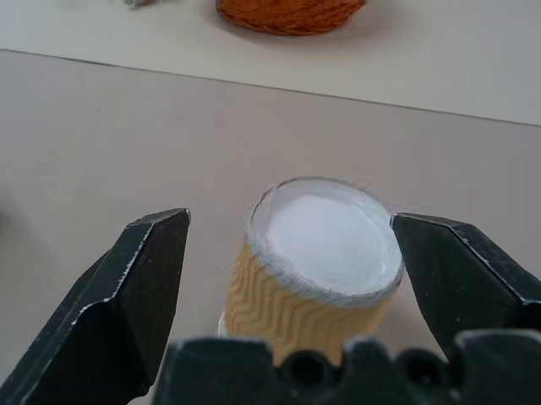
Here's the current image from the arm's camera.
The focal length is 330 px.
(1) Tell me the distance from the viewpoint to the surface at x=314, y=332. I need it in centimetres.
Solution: 10.9 centimetres from the camera.
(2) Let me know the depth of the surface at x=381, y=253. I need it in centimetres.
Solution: The surface at x=381, y=253 sits about 11.6 centimetres away.
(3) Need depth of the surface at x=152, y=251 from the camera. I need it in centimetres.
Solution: Maybe 7.1 centimetres.
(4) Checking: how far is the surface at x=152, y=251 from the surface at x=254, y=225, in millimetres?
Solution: About 55 millimetres.
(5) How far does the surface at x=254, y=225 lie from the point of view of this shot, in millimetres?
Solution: Somewhere near 123 millimetres.
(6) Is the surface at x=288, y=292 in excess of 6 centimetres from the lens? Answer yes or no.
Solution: yes
